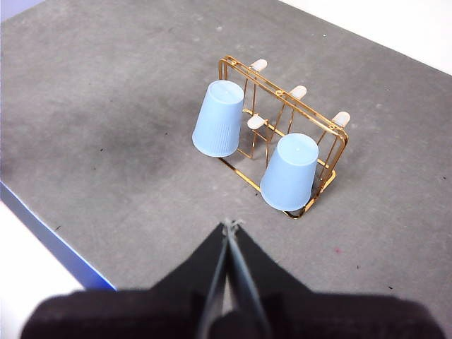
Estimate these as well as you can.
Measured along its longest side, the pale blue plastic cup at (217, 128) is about one hundred nineteen millimetres.
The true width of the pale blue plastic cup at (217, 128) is sixty-six millimetres.
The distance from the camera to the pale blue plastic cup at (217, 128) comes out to four hundred seventy-eight millimetres.
